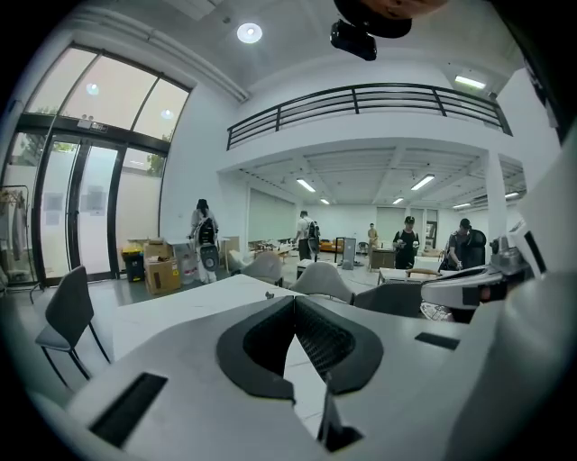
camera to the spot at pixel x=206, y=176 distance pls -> 266 centimeters
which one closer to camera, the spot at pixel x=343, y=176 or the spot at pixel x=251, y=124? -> The spot at pixel x=251, y=124
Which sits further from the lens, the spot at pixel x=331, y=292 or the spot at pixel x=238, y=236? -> The spot at pixel x=238, y=236
